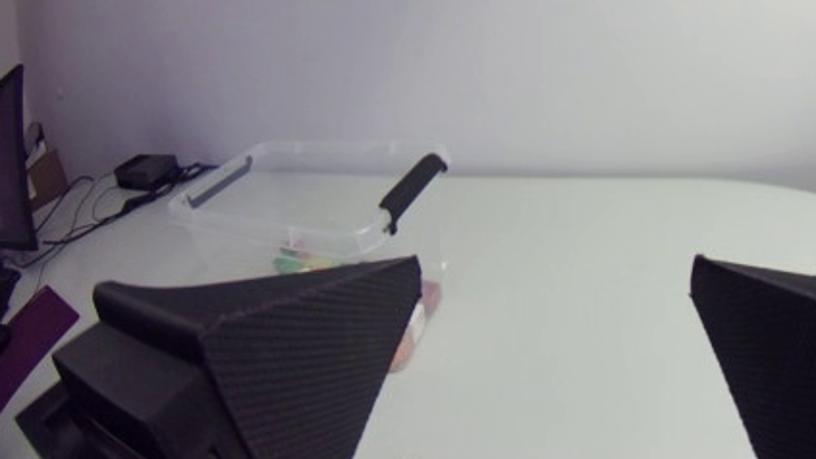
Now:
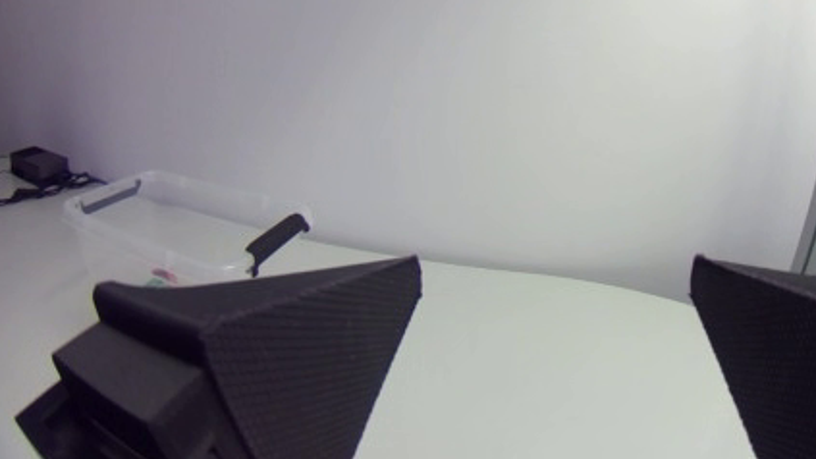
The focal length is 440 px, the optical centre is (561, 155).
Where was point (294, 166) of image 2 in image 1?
[417, 104]
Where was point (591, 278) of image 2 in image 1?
[744, 178]
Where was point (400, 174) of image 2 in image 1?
[533, 92]
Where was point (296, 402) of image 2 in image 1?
on the gripper
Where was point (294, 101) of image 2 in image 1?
[405, 38]
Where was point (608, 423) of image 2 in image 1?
hidden
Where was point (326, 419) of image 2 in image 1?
on the gripper
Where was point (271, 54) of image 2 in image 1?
out of view
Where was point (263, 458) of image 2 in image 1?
on the gripper
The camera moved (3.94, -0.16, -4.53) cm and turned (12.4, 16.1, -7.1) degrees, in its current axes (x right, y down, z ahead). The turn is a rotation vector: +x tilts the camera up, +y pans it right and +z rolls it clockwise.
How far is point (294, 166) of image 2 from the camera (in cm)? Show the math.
In image 1: (417, 104)
Lens distortion: too large to triangulate
Depth by eye ~ 70.4 cm
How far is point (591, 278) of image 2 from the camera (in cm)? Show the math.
In image 1: (744, 178)
Lens distortion: too large to triangulate
Depth by eye ~ 83.8 cm
